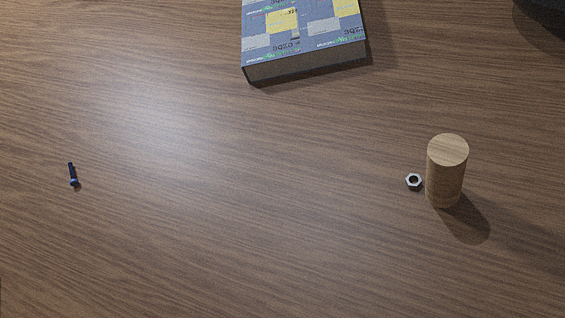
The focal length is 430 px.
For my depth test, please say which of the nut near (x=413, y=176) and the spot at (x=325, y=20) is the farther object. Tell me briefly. The more distant is the spot at (x=325, y=20).
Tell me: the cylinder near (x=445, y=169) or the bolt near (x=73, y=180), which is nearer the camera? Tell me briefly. The cylinder, it seems.
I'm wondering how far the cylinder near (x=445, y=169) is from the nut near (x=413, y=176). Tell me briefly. About 7.5 cm apart.
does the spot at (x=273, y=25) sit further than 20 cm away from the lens Yes
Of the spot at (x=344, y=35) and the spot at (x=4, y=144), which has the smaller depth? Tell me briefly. It looks like the spot at (x=344, y=35) is nearer.
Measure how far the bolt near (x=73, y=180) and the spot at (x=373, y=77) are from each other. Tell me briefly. Around 36.2 cm.
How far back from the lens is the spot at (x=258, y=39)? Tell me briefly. Looks like 50.3 cm.
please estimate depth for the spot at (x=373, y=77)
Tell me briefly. The camera is 46.8 cm from the spot at (x=373, y=77).
